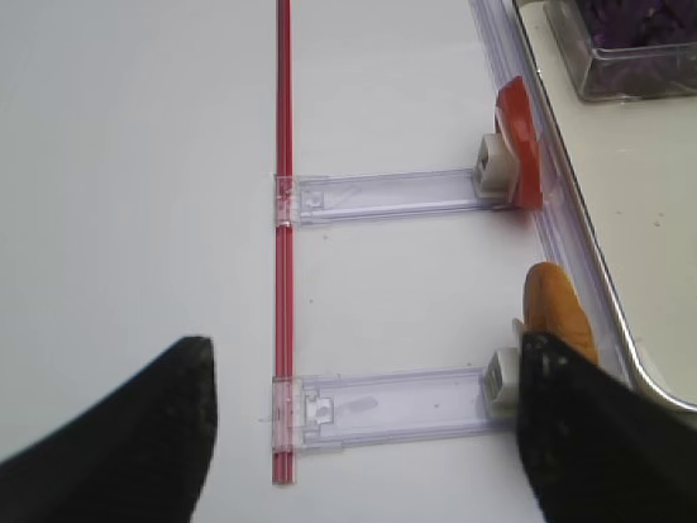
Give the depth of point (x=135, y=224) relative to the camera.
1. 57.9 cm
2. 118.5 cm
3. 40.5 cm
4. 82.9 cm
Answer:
3
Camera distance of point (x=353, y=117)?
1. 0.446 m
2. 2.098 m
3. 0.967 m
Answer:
1
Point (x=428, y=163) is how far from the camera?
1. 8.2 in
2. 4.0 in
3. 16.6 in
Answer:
3
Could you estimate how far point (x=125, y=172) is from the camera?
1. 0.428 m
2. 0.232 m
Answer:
1
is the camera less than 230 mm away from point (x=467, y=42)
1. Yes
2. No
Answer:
2
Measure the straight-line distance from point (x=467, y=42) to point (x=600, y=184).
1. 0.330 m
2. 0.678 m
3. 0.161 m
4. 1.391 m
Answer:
3
